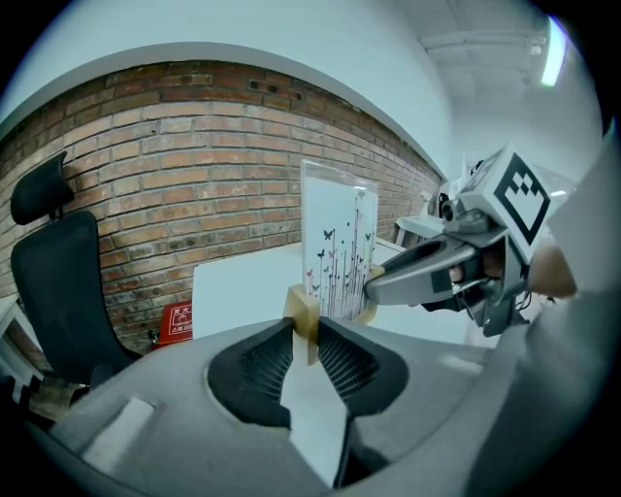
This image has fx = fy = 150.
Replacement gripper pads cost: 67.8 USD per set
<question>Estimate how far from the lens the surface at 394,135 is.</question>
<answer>Roughly 0.871 m.</answer>
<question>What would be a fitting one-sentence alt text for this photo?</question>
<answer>A fisheye view of grippers holding a clear-edged panel printed with butterflies and thin stems, in a room with a brick wall.</answer>
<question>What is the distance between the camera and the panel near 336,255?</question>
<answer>Roughly 0.112 m.</answer>
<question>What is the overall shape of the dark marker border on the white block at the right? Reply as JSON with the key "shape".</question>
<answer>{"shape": "square"}</answer>
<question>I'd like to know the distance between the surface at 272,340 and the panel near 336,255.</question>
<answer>Roughly 0.075 m.</answer>
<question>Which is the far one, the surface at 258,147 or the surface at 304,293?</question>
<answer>The surface at 258,147.</answer>
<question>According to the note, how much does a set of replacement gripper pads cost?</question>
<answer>67.8 USD</answer>
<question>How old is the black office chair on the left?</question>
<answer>Can't tell from the photo.</answer>
